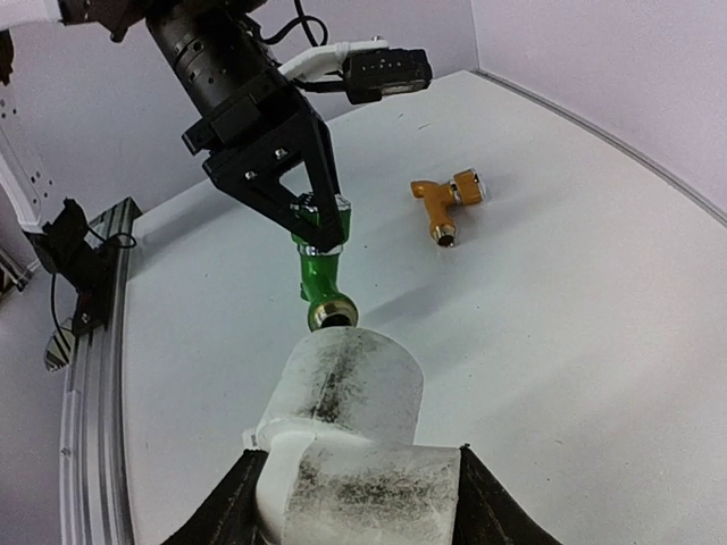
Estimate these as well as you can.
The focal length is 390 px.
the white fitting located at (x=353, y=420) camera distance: 8 centimetres.
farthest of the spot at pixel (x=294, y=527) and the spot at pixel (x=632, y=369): The spot at pixel (x=632, y=369).
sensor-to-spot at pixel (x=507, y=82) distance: 65 centimetres.
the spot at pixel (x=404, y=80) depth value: 21 centimetres.
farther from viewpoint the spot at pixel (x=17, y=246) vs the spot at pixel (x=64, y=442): The spot at pixel (x=17, y=246).
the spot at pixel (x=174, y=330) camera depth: 43 centimetres.
